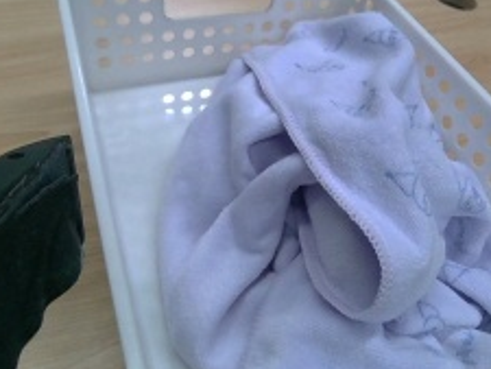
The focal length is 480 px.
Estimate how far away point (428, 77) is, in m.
0.294
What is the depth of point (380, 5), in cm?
32.5
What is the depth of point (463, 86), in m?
0.270
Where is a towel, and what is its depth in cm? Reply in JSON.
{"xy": [348, 284], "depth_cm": 19.3}
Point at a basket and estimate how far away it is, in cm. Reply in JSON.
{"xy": [149, 57], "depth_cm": 33.1}
